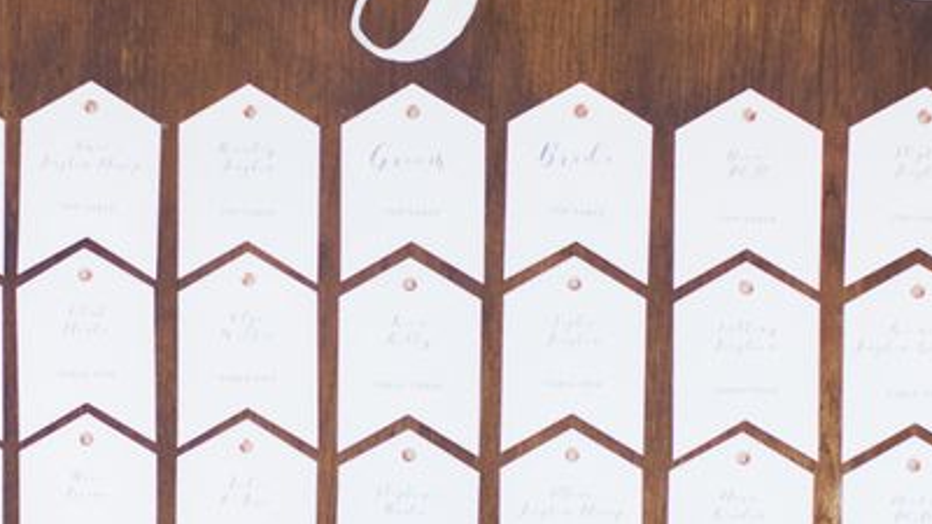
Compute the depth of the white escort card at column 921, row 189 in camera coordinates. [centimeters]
It's roughly 114.7 cm from the lens.

